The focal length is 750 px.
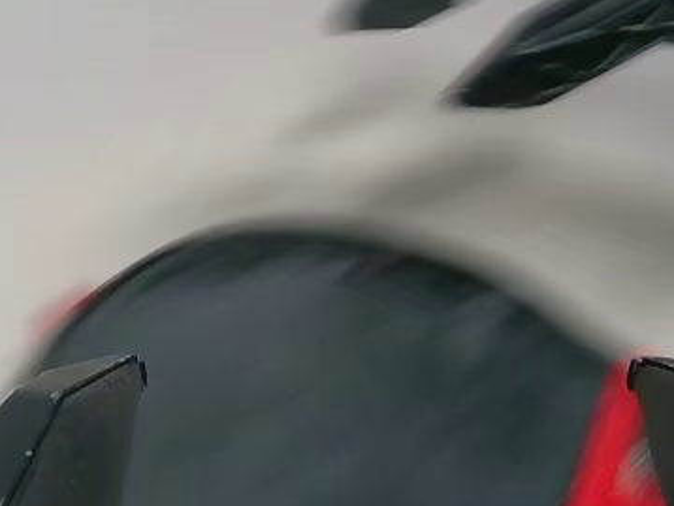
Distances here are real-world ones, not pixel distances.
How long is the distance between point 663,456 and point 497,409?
0.14 m

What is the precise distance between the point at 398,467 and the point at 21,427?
0.16m

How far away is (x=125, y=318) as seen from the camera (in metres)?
0.27

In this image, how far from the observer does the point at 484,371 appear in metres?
0.25

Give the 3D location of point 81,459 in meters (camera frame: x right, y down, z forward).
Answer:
(-0.027, 0.022, 0.076)

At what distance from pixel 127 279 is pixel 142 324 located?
3.4 cm

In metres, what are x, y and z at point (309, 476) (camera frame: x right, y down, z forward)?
(-0.008, 0.065, 0.211)

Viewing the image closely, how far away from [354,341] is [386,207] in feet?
0.35

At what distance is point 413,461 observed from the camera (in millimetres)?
218

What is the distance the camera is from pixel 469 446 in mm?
224

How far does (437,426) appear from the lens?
23.0 cm

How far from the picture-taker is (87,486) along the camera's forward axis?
0.08 metres

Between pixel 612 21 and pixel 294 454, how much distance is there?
0.539 ft

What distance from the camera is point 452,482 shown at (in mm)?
213

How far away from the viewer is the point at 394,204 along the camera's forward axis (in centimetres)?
35.6

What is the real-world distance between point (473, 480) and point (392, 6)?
16.4cm

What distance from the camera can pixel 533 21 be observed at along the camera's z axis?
24.3 centimetres

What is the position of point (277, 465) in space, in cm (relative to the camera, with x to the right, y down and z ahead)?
(-1.7, 6.2, 21.5)
